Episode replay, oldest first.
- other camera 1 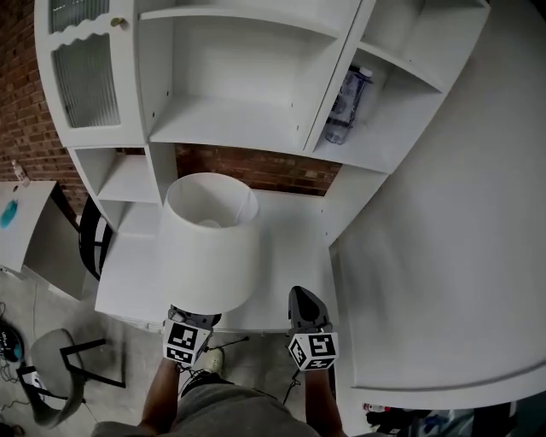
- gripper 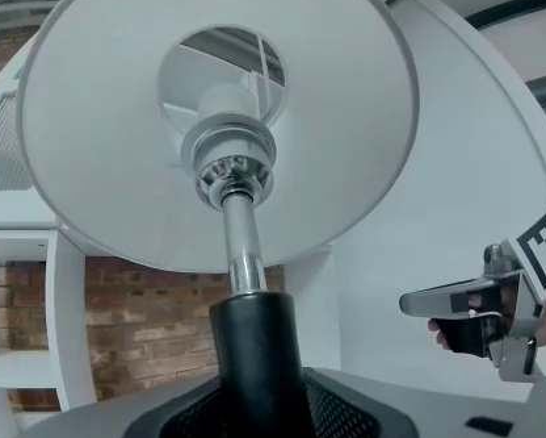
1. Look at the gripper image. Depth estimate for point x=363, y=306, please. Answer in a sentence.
The camera depth at point x=363, y=306 is 68 cm.
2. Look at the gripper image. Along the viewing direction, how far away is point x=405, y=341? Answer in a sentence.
Point x=405, y=341 appears at a camera distance of 52 cm.
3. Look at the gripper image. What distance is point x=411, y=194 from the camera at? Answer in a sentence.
The camera is separated from point x=411, y=194 by 65 cm.
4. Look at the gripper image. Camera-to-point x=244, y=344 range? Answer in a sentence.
Seen from the camera, point x=244, y=344 lies at a depth of 7 cm.
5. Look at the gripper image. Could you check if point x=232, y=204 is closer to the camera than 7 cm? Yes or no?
No
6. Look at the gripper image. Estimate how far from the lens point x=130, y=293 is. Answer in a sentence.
Point x=130, y=293 sits 48 cm from the camera.
